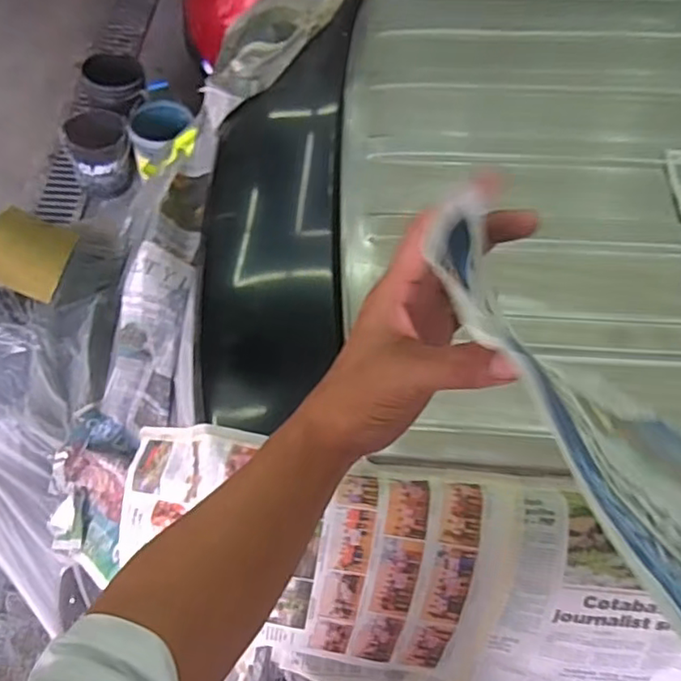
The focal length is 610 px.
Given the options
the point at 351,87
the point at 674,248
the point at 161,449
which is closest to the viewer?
the point at 161,449

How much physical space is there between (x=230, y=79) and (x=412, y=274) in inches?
29.64

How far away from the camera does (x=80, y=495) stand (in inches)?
34.51

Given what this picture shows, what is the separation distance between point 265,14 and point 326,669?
106.3 cm

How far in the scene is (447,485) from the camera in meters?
0.64

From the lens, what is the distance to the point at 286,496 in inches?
13.78

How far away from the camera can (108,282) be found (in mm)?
1191

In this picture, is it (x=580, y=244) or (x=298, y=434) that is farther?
(x=580, y=244)

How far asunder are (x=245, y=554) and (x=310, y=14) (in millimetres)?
1027

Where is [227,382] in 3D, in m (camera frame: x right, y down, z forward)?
(-0.130, 0.051, 0.689)

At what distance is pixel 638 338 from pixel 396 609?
402 millimetres

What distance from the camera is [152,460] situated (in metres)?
0.75

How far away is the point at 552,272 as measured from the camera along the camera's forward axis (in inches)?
33.68

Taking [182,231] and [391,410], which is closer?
[391,410]

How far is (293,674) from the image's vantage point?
2.306 ft

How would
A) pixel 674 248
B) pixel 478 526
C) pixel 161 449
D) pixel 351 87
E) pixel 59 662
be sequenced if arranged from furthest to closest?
pixel 351 87, pixel 674 248, pixel 161 449, pixel 478 526, pixel 59 662

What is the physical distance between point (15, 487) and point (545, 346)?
0.85 metres

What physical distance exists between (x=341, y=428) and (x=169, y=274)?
1.930ft

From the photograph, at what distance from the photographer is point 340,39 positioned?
1144 millimetres

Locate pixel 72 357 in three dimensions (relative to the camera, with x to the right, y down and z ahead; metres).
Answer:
(-0.482, 0.032, 1.056)

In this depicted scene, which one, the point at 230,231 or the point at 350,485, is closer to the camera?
the point at 350,485

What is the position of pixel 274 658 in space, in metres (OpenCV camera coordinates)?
(-0.079, 0.392, 0.692)

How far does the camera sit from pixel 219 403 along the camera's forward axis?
68.7cm
